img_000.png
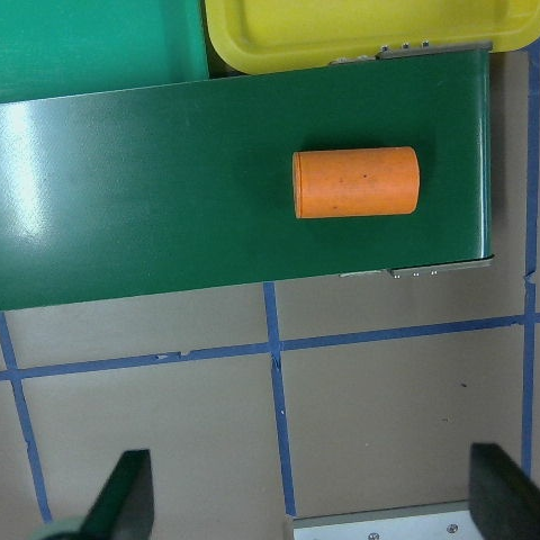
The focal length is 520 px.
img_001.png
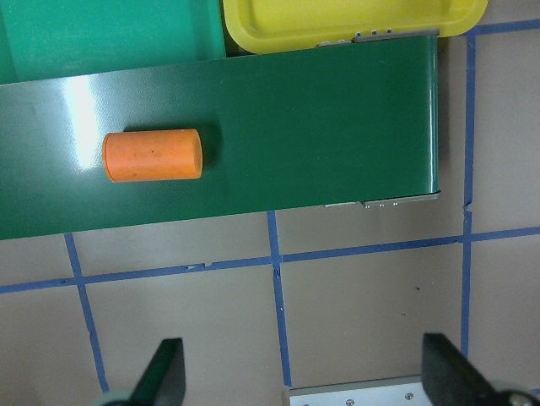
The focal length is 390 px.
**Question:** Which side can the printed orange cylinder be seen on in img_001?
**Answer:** Left.

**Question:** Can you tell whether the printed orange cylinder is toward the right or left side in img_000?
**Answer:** Right.

